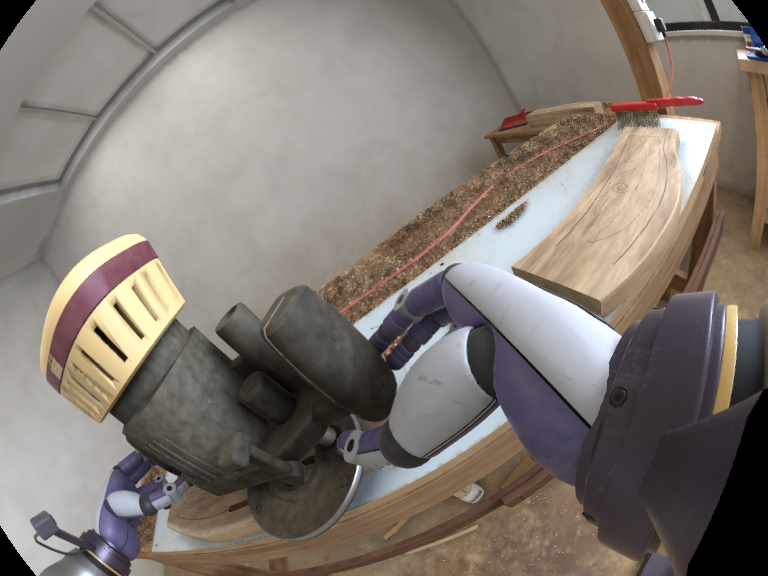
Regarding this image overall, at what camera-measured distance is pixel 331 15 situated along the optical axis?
1369mm

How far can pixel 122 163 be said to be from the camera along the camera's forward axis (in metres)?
1.344

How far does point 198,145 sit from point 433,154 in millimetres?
1913

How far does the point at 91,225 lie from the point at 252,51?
2083 millimetres

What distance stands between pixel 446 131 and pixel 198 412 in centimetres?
244.5

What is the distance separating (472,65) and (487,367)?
2.787 meters

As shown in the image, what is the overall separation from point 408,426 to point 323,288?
618mm

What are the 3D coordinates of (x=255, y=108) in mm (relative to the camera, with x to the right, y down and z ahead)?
(-963, -1345, 1572)

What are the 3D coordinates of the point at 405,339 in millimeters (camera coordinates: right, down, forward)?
(16, 38, 198)

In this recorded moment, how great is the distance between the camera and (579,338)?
5.2 cm

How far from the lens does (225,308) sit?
2107 mm

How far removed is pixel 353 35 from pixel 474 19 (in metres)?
1.149

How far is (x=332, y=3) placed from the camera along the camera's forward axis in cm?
131.3

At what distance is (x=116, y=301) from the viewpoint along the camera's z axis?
102 millimetres

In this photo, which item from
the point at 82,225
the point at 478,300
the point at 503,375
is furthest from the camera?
the point at 82,225

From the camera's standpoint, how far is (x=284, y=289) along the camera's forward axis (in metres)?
2.197

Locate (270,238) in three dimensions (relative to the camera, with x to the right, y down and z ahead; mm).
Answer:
(-898, -392, 2004)

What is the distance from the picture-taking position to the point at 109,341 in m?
0.101

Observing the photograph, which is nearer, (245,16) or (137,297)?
(137,297)

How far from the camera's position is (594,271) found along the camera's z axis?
0.205 metres

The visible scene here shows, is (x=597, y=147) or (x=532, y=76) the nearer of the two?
(x=597, y=147)

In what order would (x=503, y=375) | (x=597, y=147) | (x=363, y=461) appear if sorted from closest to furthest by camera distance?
1. (x=503, y=375)
2. (x=363, y=461)
3. (x=597, y=147)
